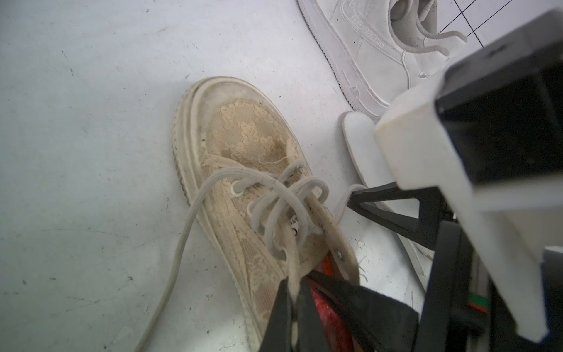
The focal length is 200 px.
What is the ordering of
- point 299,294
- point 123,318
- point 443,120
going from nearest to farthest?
point 443,120 → point 299,294 → point 123,318

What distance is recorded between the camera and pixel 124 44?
16.0cm

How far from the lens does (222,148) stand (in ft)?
0.478

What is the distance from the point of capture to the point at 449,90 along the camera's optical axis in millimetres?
54

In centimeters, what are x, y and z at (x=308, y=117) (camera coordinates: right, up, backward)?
(2.5, 6.6, -23.7)

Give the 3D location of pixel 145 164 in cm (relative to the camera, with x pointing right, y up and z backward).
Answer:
(-10.3, 0.8, -14.1)

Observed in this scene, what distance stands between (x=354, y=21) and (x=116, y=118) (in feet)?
0.920

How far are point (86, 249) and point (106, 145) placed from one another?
0.062 metres

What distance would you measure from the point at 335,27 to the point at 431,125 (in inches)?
11.30

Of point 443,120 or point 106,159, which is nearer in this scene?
point 443,120

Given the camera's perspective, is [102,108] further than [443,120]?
Yes

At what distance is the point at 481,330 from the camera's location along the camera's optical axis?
73mm

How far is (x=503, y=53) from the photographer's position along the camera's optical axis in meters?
0.052

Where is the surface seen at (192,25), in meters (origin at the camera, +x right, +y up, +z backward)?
(-0.096, 0.140, -0.196)

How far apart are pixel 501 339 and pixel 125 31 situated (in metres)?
0.284

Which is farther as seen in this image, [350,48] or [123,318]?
[350,48]

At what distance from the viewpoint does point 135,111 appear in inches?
5.85

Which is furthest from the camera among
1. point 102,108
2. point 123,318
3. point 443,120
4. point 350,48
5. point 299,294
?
point 350,48

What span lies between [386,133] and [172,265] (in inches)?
5.74

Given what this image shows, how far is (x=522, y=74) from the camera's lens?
0.139ft

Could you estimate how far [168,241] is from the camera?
13.4cm

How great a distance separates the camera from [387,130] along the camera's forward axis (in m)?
0.068

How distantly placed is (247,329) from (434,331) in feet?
0.376
